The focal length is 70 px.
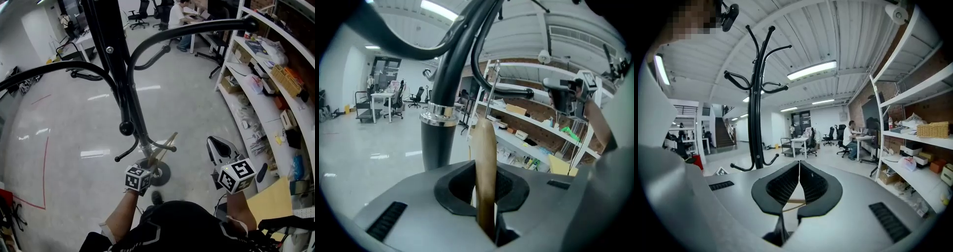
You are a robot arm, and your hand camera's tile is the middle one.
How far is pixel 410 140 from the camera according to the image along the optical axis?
3.906ft

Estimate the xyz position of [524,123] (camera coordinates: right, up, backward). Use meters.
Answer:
(1.052, 0.040, -1.512)

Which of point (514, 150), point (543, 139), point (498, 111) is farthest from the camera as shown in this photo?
point (498, 111)

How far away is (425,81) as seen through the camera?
357.2 cm

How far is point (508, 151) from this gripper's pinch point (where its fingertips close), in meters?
1.697

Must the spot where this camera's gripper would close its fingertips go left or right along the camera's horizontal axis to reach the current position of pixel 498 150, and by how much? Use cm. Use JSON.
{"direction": "right", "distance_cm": 42.9}

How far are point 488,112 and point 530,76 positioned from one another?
133.7 centimetres

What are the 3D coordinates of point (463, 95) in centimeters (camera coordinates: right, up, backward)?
(-49.6, 98.9, -237.4)

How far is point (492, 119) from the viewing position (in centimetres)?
170.8

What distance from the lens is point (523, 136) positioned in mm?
1216

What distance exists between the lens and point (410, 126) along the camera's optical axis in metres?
1.602

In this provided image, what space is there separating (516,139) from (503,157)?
1.452ft

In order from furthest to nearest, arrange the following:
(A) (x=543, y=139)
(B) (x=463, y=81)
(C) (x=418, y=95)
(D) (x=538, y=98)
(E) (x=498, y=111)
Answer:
(C) (x=418, y=95)
(B) (x=463, y=81)
(E) (x=498, y=111)
(A) (x=543, y=139)
(D) (x=538, y=98)

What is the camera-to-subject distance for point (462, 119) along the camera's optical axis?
9.067ft

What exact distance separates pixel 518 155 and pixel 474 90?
2.030m

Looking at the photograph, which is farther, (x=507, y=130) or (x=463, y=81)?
(x=463, y=81)

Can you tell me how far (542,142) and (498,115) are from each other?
1217 millimetres

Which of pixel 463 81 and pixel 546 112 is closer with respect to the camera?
pixel 546 112

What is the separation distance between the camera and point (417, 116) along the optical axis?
90.46 inches

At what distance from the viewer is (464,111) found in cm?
224.9

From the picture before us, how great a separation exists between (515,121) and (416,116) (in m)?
3.274

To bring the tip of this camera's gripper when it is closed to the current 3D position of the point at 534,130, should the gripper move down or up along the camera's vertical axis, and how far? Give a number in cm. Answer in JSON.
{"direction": "down", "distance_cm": 7.8}

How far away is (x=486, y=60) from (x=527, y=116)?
2.357m

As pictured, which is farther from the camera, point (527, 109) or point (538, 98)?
point (527, 109)

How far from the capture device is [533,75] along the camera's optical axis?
1.056 meters

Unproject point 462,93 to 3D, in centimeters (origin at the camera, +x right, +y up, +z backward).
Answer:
(-53.5, 108.5, -238.2)

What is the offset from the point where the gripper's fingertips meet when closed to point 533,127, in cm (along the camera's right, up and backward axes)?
(118.4, -0.4, -128.2)
